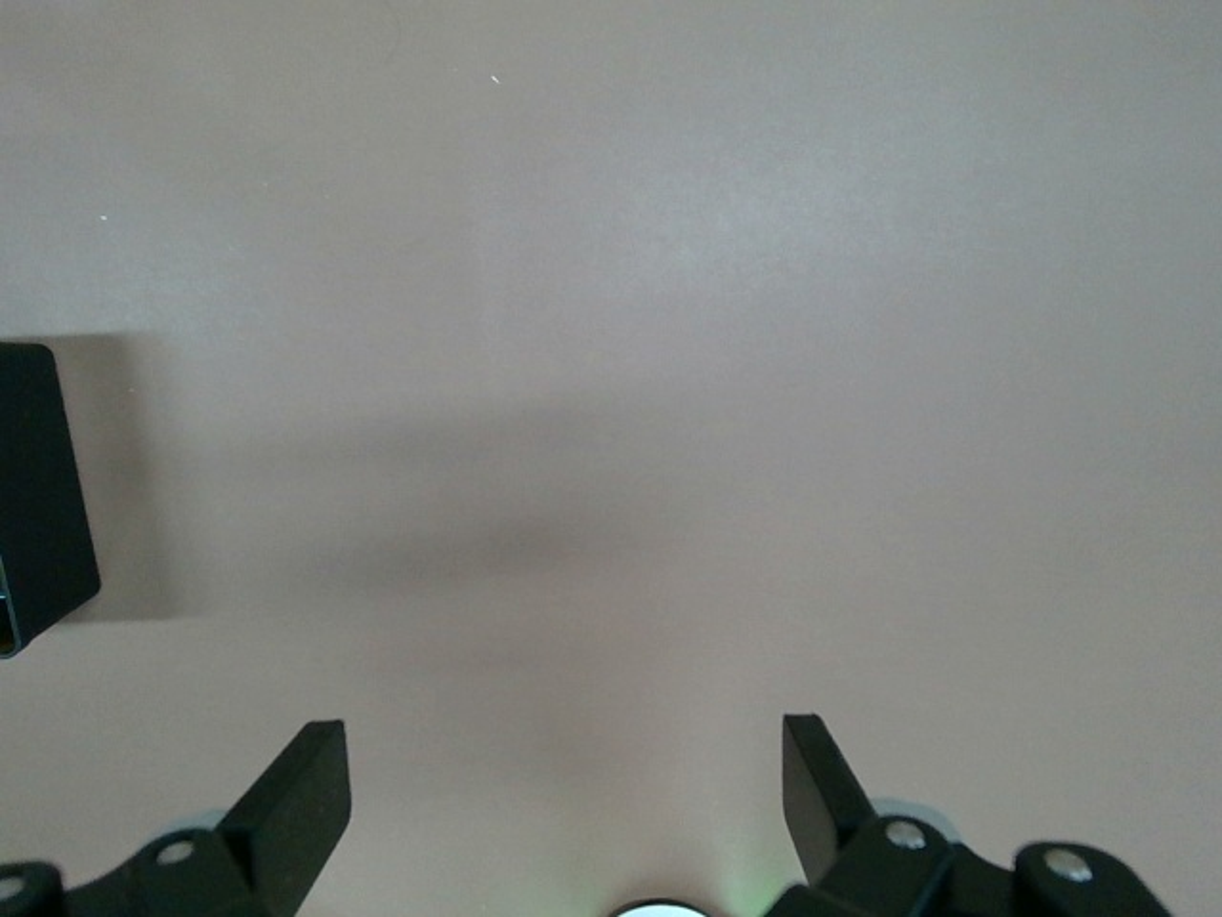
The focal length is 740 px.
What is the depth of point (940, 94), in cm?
55.6
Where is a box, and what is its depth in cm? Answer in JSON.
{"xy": [39, 497], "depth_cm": 58.1}
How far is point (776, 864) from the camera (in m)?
0.700
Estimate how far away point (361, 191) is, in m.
0.585
